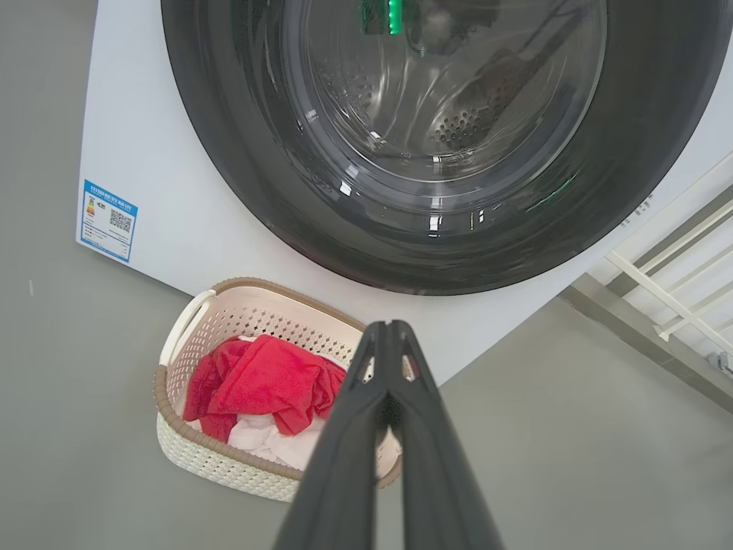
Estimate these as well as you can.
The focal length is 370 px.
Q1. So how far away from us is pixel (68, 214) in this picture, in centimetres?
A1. 56.4 cm from the camera.

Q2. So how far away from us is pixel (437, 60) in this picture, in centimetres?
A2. 38.3 cm from the camera.

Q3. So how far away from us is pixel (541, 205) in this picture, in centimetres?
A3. 40.7 cm from the camera.

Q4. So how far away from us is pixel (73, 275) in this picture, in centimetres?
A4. 51.7 cm from the camera.

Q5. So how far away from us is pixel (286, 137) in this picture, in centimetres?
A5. 41.1 cm from the camera.

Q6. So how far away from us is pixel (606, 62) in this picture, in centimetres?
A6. 32.9 cm from the camera.

